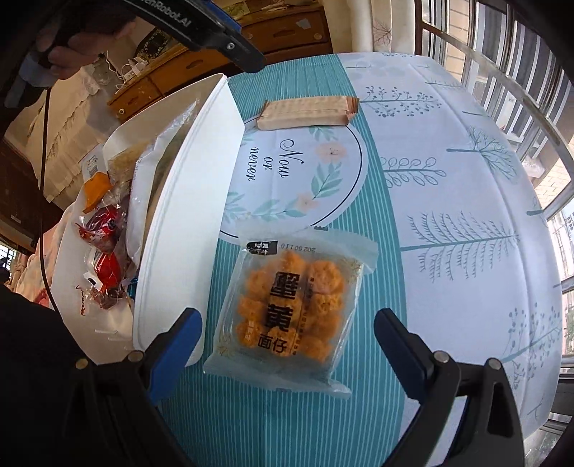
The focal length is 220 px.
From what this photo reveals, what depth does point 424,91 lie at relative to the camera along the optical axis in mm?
221

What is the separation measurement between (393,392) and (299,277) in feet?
0.384

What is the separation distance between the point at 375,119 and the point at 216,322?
28.3 cm

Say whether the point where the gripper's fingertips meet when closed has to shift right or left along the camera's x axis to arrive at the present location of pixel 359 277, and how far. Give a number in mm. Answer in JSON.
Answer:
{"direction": "right", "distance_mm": 44}

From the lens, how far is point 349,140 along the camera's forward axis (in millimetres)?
215

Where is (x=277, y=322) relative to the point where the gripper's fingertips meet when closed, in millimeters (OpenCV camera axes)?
(-8, 11, 6)

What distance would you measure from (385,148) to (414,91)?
0.155 m

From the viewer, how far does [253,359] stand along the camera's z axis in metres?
0.131

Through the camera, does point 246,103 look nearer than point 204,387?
No

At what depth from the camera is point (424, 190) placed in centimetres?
17.4

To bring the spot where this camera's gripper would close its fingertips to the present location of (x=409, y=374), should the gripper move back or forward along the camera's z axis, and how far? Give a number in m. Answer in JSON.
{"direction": "back", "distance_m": 0.063}

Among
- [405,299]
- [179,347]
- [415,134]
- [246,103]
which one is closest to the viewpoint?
[179,347]

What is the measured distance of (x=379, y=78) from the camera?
250mm

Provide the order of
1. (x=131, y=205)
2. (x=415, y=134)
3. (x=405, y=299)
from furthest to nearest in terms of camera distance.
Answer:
(x=415, y=134), (x=405, y=299), (x=131, y=205)

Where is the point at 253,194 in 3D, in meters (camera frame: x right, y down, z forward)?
(-0.035, -0.055, 0.219)

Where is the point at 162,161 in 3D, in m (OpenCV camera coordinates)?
(-0.100, -0.069, 0.145)

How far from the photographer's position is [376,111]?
223 millimetres

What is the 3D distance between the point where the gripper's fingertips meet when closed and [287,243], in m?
0.044

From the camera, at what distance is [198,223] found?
17.2 centimetres

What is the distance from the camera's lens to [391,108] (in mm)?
220

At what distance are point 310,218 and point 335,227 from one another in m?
0.024

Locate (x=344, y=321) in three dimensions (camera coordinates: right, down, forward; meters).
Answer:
(0.035, 0.045, 0.127)

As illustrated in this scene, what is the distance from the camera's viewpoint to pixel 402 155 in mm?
193

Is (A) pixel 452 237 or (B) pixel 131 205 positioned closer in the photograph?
(B) pixel 131 205

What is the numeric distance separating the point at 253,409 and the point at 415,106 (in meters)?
0.390

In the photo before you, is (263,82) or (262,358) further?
(263,82)

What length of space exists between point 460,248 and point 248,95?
375mm
